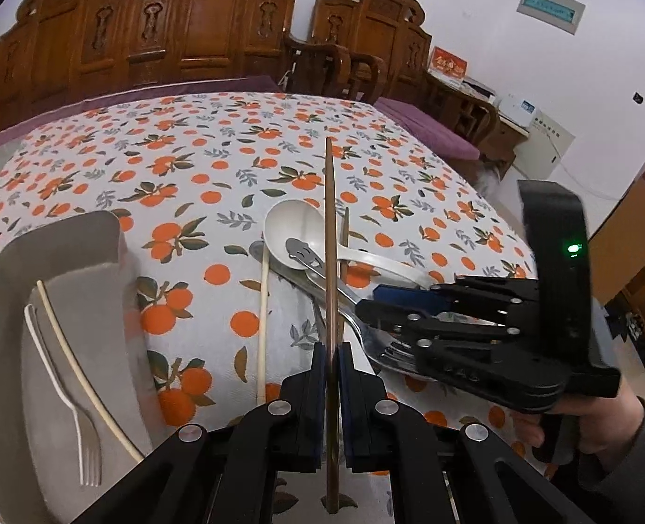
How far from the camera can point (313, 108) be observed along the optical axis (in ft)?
1.831

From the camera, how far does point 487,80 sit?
56.27 inches

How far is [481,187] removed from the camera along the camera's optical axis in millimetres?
1569

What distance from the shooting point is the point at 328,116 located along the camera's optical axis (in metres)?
0.535

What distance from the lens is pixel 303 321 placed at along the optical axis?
0.693 feet

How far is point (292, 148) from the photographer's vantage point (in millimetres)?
394

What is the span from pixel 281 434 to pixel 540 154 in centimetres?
192.9

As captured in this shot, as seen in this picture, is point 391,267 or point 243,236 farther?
point 243,236

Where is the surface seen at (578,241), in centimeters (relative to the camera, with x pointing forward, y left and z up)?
(8.3, -10.5, 1.1)

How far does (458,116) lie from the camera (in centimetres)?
119.2

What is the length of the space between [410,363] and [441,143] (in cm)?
102.0

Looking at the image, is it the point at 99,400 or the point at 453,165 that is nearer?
the point at 99,400

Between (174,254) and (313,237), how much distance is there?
0.120 metres

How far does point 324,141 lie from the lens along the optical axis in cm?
43.8

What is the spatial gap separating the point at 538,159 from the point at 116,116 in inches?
76.62

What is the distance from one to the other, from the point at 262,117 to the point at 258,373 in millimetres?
435

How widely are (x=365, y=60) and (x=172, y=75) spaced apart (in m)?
0.755

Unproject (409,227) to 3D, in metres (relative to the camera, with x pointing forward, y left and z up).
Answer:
(0.332, -0.104, 0.042)

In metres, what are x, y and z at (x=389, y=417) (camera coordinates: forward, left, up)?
(0.067, -0.018, -0.041)

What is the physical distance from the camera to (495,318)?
0.577ft

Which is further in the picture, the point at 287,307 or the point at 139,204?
the point at 139,204

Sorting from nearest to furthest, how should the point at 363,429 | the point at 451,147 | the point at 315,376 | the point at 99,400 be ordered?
the point at 363,429
the point at 315,376
the point at 99,400
the point at 451,147

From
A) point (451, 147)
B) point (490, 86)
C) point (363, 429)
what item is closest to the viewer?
point (363, 429)
